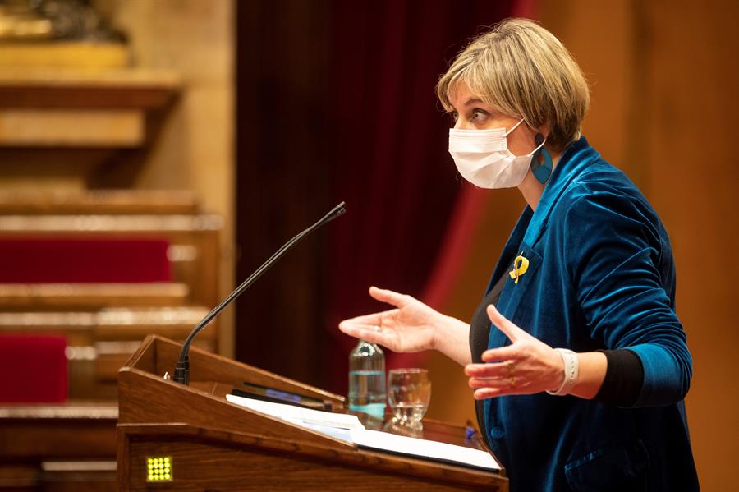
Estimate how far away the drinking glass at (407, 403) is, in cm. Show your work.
Edge pixels: (410, 367), (410, 430)
Physical size across the view: about 8.8 cm
Apparent size = 430 - 367 = 63 px
Focal length: about 5040 px
Depth = focal length * physical size / apparent size = 5040 * 8.8 / 63 = 704.0 cm
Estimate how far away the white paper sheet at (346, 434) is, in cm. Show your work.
Edge pixels: (225, 396), (501, 470)
Physical size across the view: about 38.6 cm
Apparent size = sqrt((501 - 225)^2 + (470 - 396)^2) = 286 px
Depth = focal length * physical size / apparent size = 5040 * 38.6 / 286 = 680.2 cm
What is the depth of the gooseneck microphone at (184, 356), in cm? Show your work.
Edge pixels: (339, 203), (175, 382)
Physical size across the view: about 33.2 cm
Apparent size = sqrt((339 - 175)^2 + (382 - 203)^2) = 243 px
Depth = focal length * physical size / apparent size = 5040 * 33.2 / 243 = 688.6 cm
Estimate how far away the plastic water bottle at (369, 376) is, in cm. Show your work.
Edge pixels: (372, 342), (372, 418)
Physical size across the view: about 10.8 cm
Apparent size = 418 - 342 = 76 px
Depth = focal length * physical size / apparent size = 5040 * 10.8 / 76 = 716.2 cm
